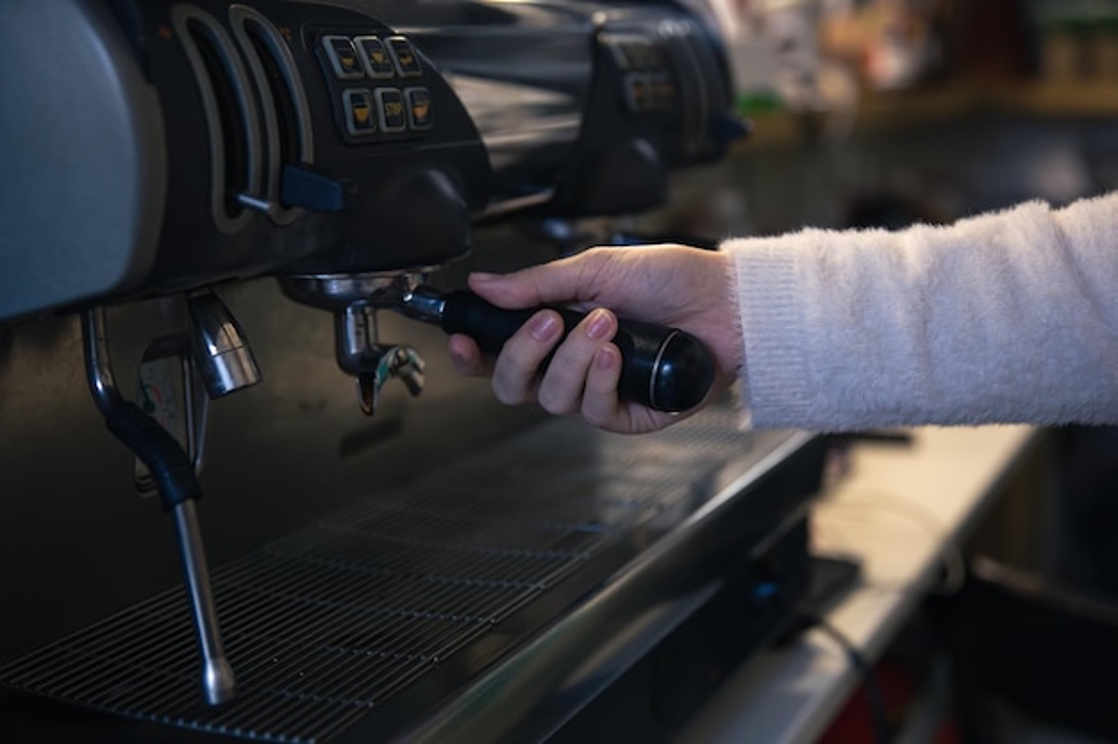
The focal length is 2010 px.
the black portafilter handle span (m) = 0.167
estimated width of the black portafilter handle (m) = 0.039
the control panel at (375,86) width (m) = 0.062
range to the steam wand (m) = 0.961
